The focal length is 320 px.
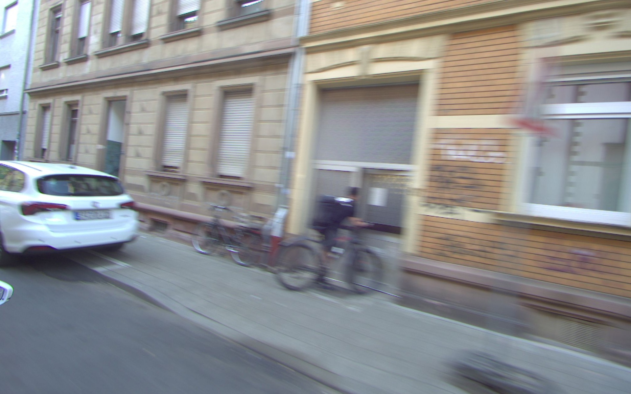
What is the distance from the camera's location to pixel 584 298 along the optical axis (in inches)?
151

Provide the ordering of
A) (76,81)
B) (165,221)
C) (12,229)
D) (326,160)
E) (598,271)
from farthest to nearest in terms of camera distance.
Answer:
(76,81) → (165,221) → (326,160) → (12,229) → (598,271)

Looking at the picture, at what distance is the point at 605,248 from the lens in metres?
3.85

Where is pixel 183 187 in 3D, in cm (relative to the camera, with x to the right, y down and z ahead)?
(-320, -43, 779)

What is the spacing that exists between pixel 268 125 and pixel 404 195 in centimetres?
300

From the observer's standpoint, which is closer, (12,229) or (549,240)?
(549,240)

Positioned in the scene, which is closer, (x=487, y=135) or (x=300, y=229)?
(x=487, y=135)

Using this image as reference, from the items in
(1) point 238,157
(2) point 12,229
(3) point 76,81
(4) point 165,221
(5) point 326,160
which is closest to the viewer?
(2) point 12,229

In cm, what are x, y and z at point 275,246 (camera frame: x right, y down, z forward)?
(-76, 73, 601)

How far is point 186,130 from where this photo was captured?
7765 mm

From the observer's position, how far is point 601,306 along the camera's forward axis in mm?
3750

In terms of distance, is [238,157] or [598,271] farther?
[238,157]

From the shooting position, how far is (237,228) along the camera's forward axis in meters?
6.40

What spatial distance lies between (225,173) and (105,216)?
274 centimetres

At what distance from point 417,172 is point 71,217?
17.0 ft

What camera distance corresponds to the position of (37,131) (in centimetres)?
1233

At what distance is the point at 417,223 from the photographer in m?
4.98

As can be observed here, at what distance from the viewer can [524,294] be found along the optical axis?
4.14 m

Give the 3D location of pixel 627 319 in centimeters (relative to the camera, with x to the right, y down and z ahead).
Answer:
(351, 124, 367)

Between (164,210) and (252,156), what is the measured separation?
2.86 m

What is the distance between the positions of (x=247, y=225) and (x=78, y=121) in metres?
8.56

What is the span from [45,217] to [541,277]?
669cm

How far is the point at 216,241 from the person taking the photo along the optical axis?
6.56 meters
